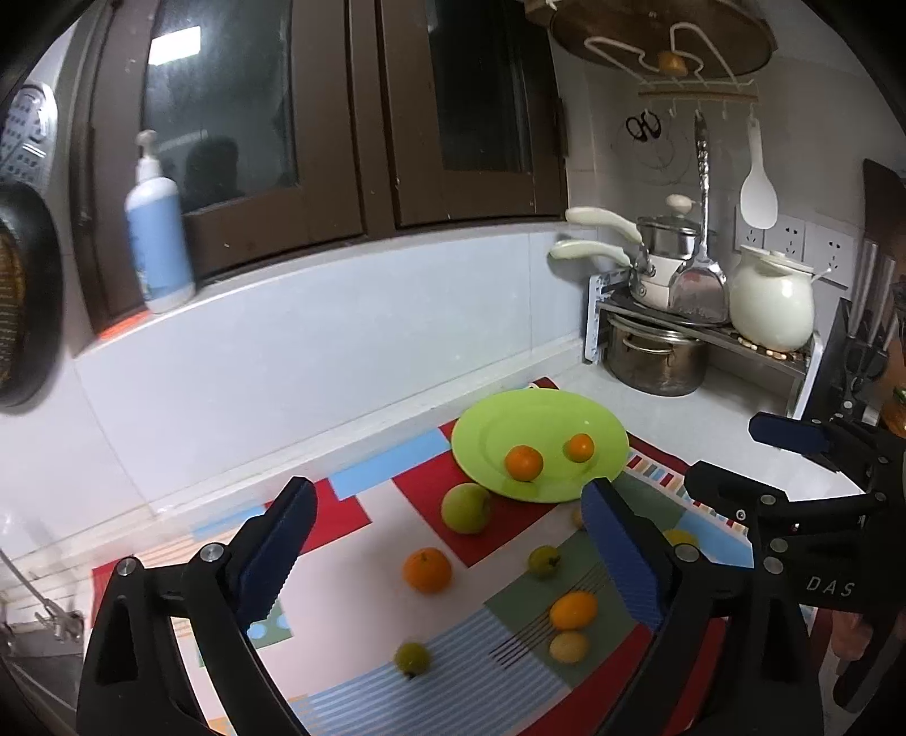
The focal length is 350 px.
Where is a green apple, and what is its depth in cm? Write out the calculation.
Position in the image: (465, 508)
Endpoints: (440, 509), (492, 509)
Size in the image = 492 − 440 = 52 px
Real size ≈ 4.8 cm
Distance = focal length × real size ÷ size in the image = 350 × 4.8 ÷ 52 = 32.3 cm
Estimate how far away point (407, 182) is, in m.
0.396
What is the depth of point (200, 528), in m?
0.306
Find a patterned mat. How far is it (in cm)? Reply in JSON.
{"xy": [362, 566], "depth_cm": 29.1}
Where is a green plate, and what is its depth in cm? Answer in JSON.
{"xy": [543, 413], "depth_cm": 47.2}
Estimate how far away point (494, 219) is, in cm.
50.3
